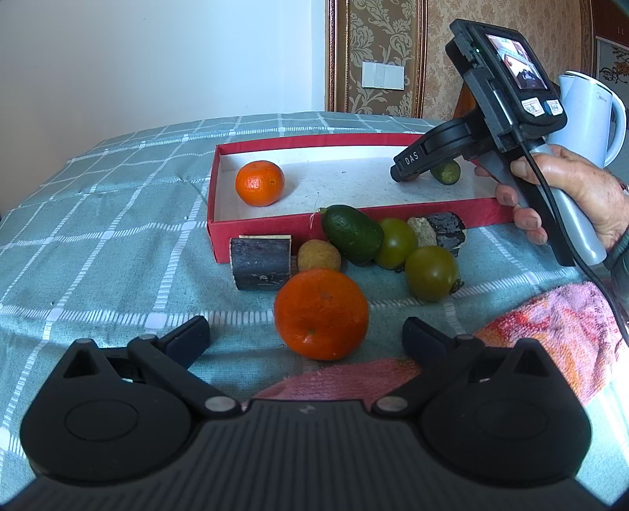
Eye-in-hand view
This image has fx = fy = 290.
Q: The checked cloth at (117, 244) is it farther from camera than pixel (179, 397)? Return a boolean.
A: true
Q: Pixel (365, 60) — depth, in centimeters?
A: 78.3
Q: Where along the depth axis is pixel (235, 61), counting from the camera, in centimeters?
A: 73.1
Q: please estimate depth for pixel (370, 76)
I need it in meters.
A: 0.820
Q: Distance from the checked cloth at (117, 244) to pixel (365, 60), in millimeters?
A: 894
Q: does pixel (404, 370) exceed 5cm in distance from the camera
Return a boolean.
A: true
